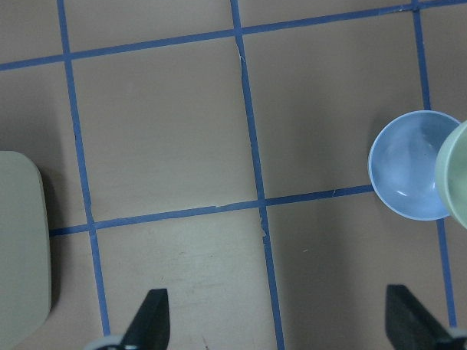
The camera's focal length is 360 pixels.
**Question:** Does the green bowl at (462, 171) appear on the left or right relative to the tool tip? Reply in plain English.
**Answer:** For alignment with the green bowl at (462, 171), the direction of travel is right.

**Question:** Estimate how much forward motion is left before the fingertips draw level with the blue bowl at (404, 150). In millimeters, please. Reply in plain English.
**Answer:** The forward offset of the blue bowl at (404, 150) from the gripper's fingertips along the tool axis is 324 mm.

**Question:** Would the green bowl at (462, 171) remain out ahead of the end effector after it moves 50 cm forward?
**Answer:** no

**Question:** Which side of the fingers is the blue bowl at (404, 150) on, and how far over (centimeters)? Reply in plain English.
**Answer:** Laterally, the blue bowl at (404, 150) lies away from the gripper tips by 19.5 cm to the right.

